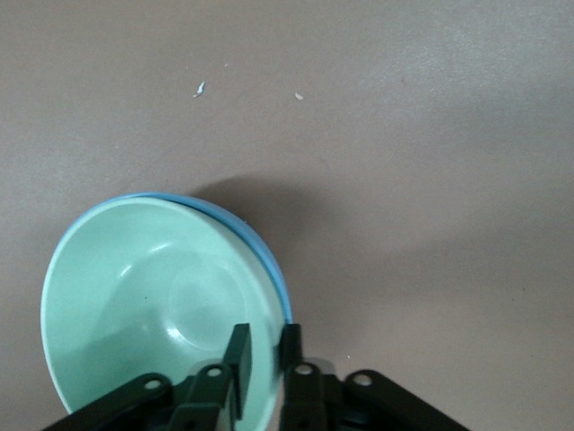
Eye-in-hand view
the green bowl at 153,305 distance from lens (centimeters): 20.8
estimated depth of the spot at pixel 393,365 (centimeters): 21.8
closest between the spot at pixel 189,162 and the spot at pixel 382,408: spot at pixel 382,408
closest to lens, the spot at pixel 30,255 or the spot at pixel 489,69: spot at pixel 489,69
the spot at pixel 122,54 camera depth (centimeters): 19.9
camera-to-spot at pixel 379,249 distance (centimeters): 20.6
